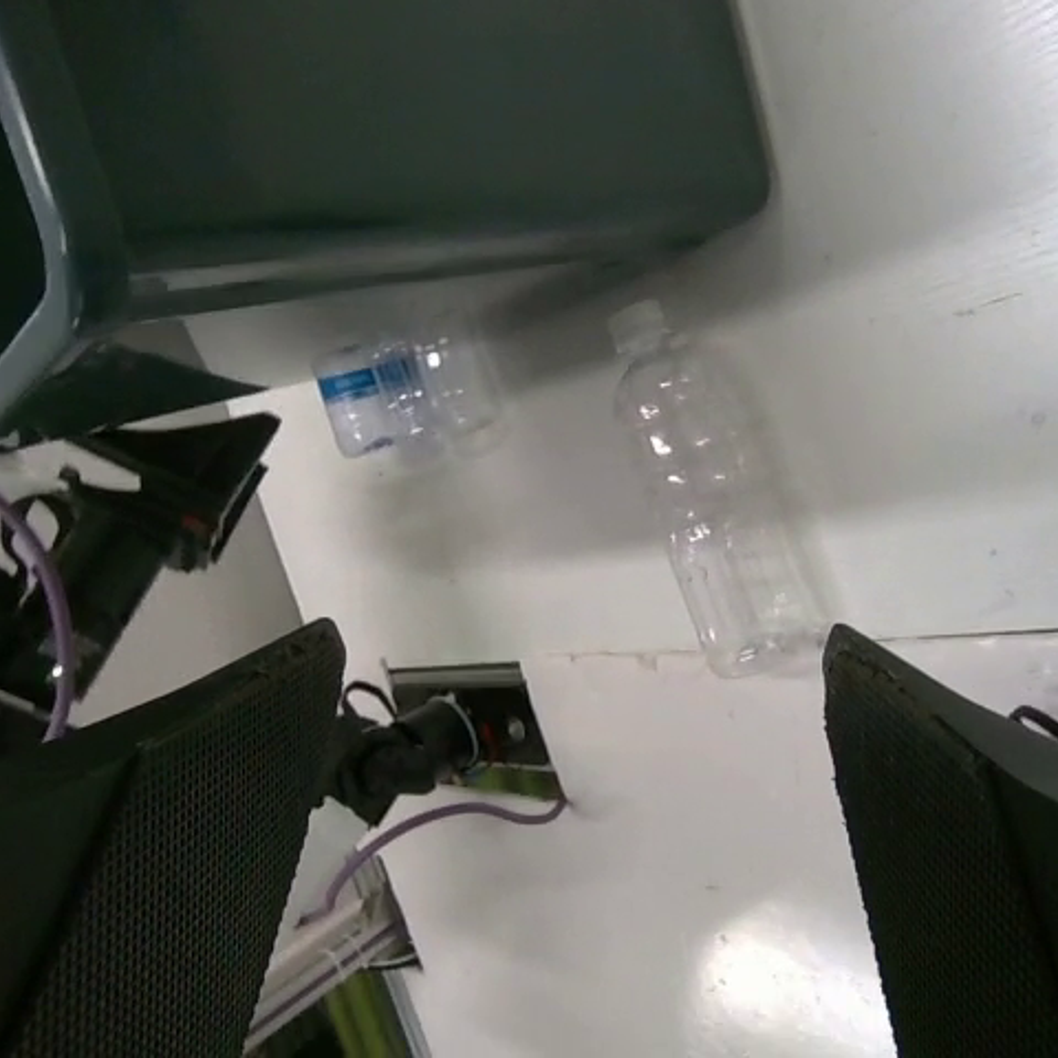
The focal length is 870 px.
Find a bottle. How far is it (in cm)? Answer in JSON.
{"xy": [713, 490], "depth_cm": 48.9}
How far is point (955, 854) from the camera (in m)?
0.090
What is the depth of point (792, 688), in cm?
51.6
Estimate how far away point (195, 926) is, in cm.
9.8
